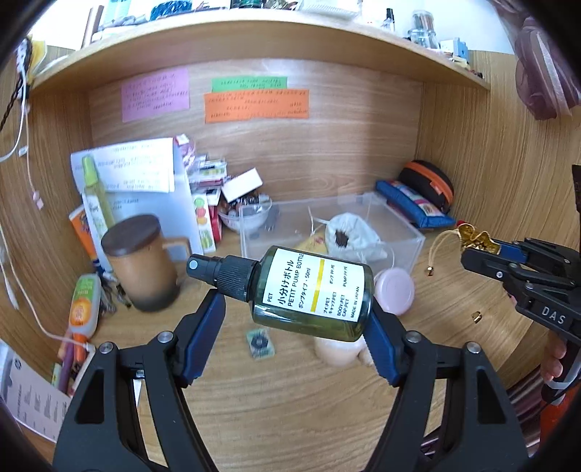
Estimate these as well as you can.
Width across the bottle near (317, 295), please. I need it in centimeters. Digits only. 3.7
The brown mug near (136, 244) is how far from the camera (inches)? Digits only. 8.2
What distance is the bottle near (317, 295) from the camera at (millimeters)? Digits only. 89
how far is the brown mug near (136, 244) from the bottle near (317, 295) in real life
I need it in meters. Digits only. 0.219
